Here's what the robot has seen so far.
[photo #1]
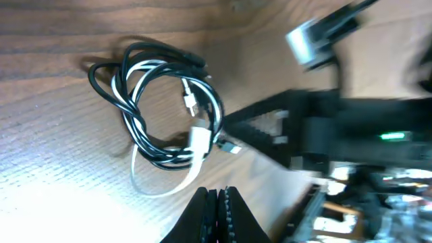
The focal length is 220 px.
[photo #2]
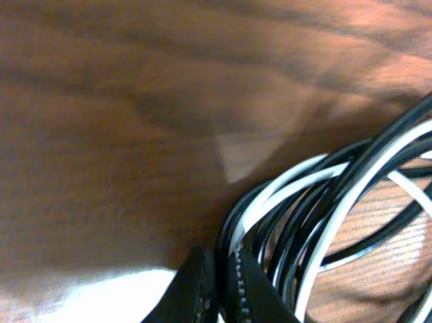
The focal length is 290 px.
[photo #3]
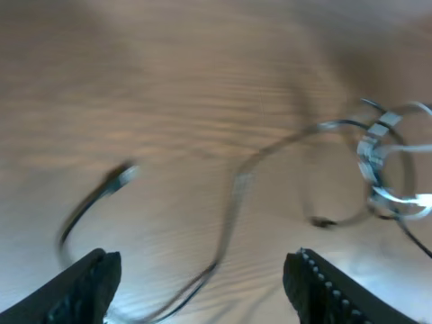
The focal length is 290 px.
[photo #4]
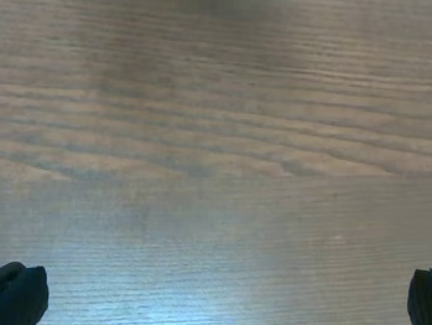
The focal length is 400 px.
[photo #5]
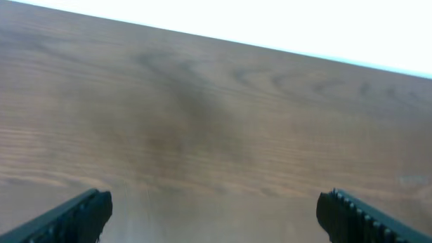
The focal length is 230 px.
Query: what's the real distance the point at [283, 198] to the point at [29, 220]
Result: 38 centimetres.
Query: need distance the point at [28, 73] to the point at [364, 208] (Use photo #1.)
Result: 195 centimetres.
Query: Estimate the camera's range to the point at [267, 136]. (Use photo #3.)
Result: 41 centimetres.
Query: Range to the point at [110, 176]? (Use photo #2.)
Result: 8 centimetres.
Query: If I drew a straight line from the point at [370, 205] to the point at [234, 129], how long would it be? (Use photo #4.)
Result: 14 centimetres.
